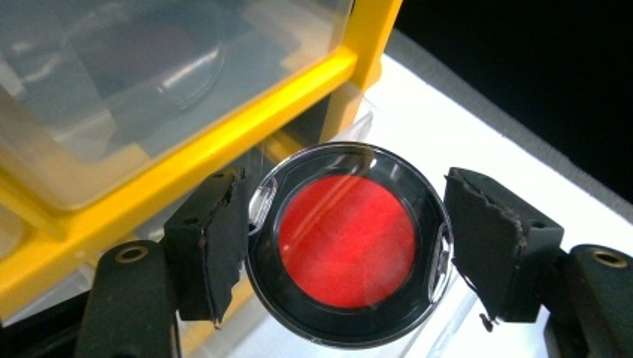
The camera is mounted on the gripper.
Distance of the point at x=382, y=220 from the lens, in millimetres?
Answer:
82 mm
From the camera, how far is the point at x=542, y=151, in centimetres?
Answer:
124.2 cm
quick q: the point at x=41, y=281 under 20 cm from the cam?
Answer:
yes
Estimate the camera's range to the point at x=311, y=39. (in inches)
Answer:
4.7 in
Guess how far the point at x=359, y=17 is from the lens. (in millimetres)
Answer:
124 mm
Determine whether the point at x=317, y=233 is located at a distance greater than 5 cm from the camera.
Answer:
yes
